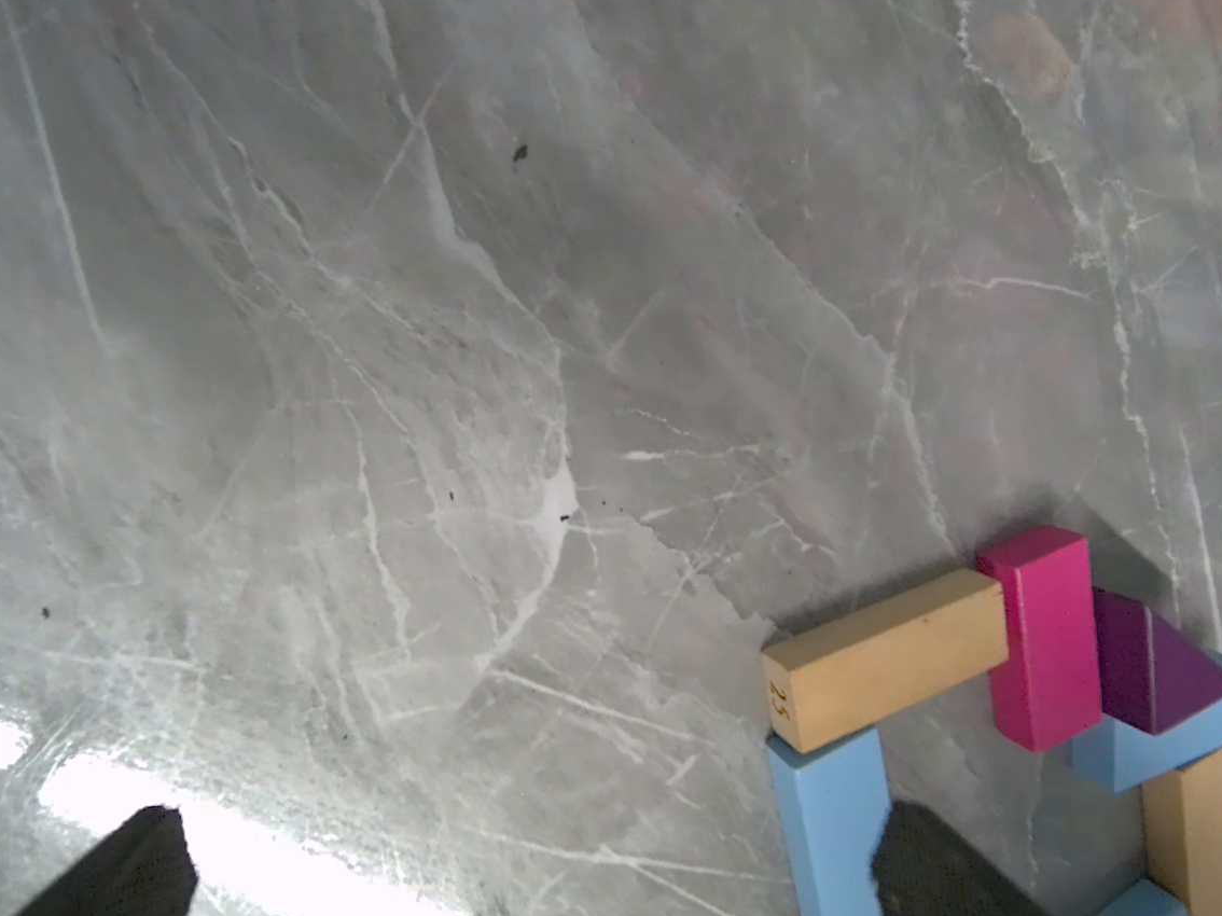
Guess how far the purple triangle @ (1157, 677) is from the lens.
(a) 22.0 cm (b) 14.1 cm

(a)

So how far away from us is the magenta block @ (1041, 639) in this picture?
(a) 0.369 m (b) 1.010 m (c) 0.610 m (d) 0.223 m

(d)

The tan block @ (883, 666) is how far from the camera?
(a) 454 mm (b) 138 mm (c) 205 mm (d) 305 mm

(c)

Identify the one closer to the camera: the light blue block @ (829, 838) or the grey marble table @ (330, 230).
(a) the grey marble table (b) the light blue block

(a)

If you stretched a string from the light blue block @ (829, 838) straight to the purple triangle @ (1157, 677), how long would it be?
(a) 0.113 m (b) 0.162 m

(a)

